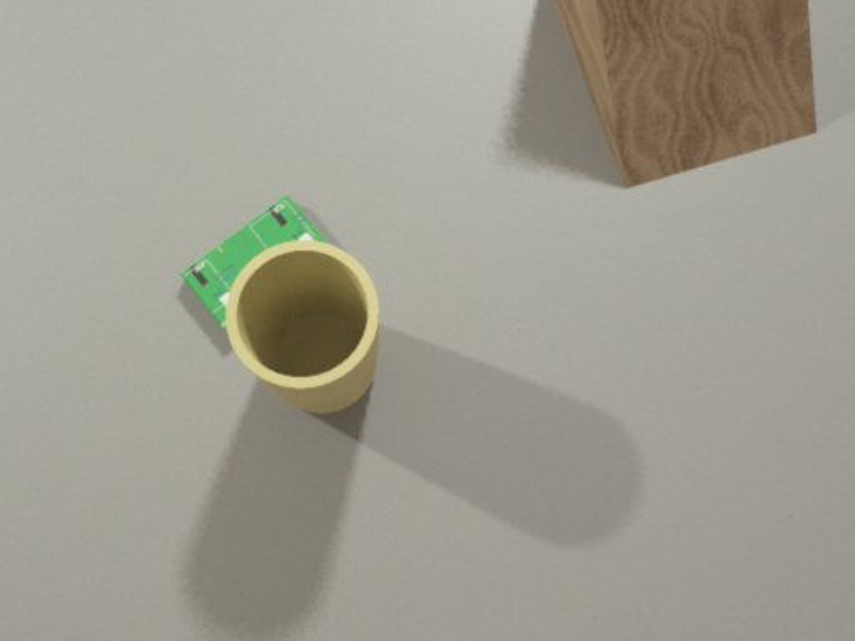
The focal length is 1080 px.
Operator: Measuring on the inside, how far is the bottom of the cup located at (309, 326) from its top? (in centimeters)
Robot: 9
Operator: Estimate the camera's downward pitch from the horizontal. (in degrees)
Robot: 76
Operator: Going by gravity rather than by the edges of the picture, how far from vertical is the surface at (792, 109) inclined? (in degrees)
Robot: 50
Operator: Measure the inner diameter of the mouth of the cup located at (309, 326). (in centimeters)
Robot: 6
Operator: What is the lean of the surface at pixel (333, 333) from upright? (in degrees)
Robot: 90
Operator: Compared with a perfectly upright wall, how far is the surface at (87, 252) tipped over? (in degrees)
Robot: 90
